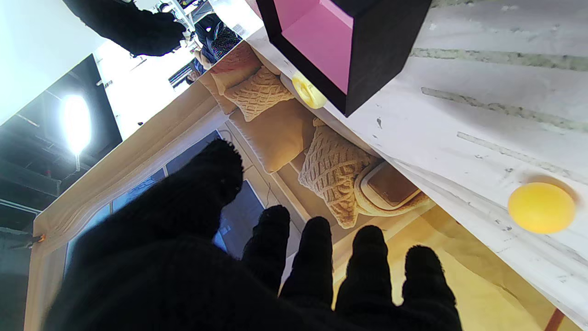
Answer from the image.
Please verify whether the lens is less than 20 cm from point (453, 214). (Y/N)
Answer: N
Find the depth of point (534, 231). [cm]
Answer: 20 cm
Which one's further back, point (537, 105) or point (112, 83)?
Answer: Point (112, 83)
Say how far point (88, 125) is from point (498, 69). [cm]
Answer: 503 cm
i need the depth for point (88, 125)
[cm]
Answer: 389 cm
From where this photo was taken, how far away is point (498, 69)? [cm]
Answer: 17 cm
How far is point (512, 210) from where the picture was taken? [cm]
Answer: 21 cm
